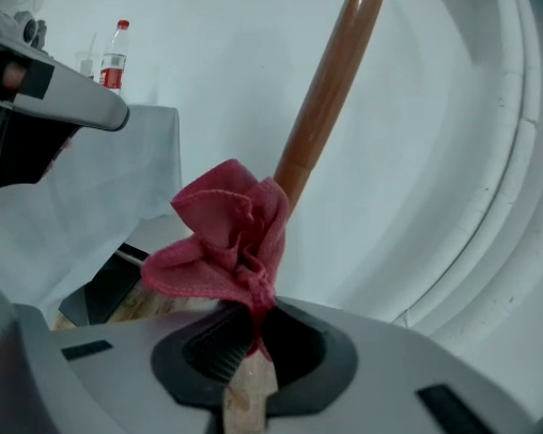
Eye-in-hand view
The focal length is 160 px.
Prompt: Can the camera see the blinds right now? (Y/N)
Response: N

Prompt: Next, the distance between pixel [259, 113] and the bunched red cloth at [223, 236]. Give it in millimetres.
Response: Approximately 346 millimeters

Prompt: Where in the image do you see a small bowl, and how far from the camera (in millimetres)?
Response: Not visible

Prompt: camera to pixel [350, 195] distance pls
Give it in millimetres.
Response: Approximately 389 millimeters

